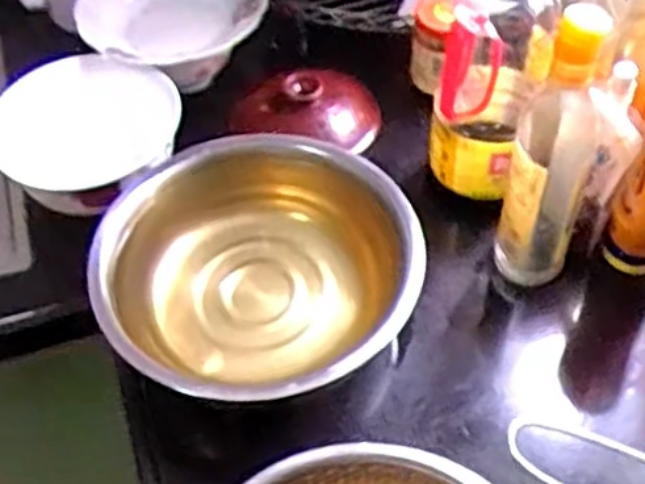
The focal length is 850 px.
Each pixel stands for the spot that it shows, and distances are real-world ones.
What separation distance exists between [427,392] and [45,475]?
39.9 centimetres

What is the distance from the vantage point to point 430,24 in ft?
2.79

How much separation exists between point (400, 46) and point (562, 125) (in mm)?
365

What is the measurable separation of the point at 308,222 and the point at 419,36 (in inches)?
9.23

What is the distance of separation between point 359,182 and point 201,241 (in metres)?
0.15

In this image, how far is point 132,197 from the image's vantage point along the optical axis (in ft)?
2.43

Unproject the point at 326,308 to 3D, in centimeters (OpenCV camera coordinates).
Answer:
(0.3, 5.7, 73.1)

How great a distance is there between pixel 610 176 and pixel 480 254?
0.14 metres

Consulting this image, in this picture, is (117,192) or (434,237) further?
(434,237)

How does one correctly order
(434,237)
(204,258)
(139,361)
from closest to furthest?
(139,361) < (204,258) < (434,237)

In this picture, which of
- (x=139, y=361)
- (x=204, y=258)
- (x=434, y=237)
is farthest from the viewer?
(x=434, y=237)

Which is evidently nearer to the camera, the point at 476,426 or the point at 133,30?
the point at 476,426

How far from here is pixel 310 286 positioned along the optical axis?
0.75m

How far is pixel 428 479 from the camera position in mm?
591

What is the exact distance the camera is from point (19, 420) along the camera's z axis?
2.668 feet

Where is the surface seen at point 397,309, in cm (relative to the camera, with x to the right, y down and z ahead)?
(5.5, 5.0, 63.5)

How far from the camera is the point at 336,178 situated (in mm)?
769

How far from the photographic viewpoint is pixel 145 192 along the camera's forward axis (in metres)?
0.75

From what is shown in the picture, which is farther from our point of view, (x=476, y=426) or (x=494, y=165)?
(x=494, y=165)

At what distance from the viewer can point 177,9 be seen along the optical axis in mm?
946

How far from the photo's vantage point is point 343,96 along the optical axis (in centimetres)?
90.9

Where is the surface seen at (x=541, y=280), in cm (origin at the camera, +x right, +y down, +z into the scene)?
(19.6, 3.5, 77.5)

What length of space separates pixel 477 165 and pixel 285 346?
0.24 meters
